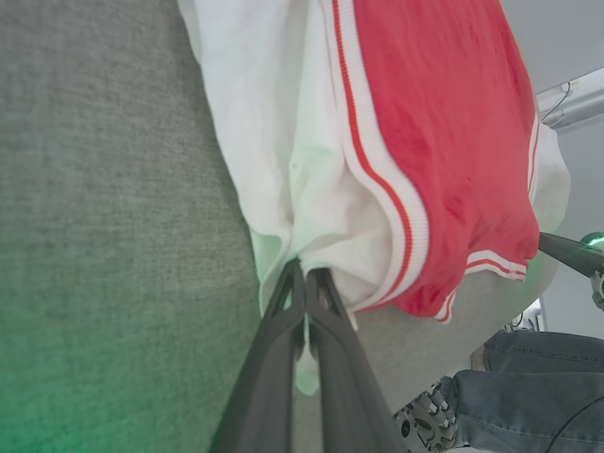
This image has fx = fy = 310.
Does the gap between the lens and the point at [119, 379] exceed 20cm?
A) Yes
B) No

B

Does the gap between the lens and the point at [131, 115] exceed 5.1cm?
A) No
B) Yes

B

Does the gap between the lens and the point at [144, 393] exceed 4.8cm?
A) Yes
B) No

A

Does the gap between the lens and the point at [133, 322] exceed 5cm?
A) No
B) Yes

B

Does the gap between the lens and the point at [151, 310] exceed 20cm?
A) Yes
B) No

B

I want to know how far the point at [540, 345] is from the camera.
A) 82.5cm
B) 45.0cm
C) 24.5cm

A

